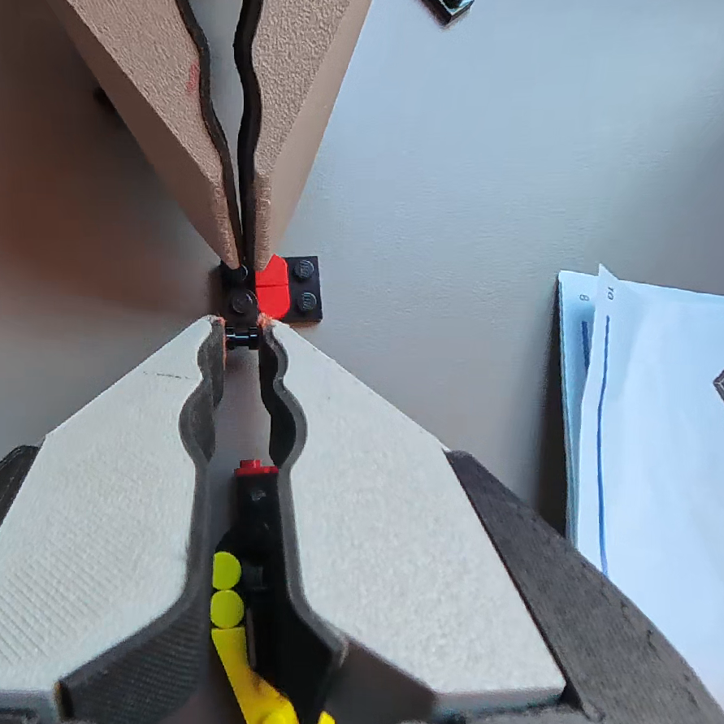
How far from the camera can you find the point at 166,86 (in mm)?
113

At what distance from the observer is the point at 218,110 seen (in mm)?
167

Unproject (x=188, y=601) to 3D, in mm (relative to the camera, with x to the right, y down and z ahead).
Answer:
(-20, 27, 69)

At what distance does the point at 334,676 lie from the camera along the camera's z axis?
2.72 inches

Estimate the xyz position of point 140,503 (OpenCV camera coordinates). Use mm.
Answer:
(-30, 19, 81)

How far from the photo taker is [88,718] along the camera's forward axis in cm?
5.9

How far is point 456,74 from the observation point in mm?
182

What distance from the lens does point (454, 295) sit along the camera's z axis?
0.172 metres

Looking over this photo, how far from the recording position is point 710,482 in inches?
6.40

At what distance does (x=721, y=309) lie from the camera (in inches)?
7.24

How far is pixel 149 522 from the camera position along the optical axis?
0.079 m
